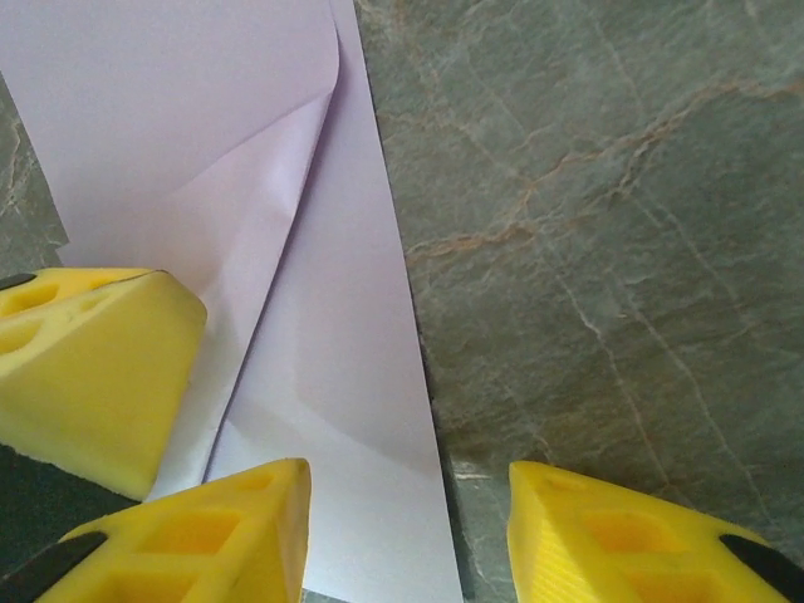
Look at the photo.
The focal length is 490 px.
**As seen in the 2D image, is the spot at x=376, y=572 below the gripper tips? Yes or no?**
yes

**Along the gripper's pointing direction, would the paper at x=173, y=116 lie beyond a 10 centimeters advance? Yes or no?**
no

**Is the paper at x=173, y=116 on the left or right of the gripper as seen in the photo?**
left

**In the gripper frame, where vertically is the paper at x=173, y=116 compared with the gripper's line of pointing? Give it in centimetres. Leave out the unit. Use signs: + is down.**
-6.1

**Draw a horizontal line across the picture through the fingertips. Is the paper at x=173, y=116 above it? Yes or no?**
yes

